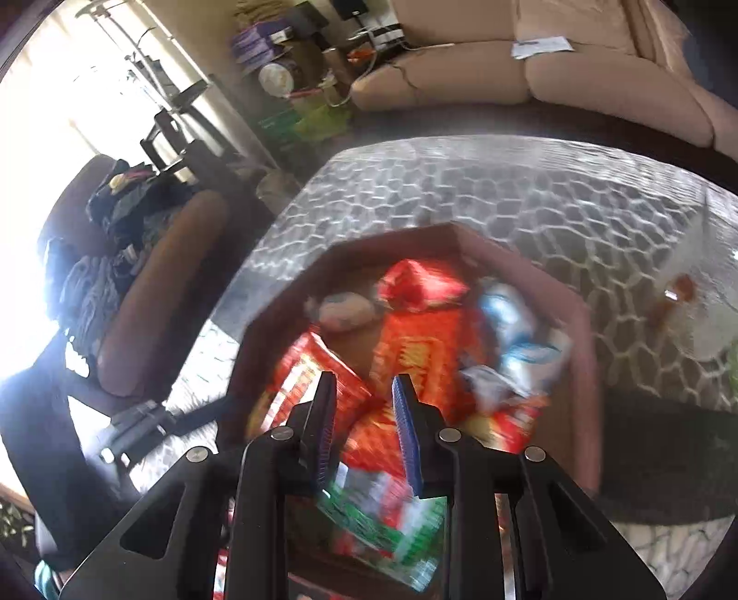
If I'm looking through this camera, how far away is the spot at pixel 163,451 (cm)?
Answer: 29.5
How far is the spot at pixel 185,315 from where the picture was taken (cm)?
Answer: 73.3
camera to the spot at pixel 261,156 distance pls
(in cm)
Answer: 112.4
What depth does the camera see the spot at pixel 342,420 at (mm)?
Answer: 166
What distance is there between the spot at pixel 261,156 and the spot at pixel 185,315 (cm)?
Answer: 82.0
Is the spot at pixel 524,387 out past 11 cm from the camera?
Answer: Yes
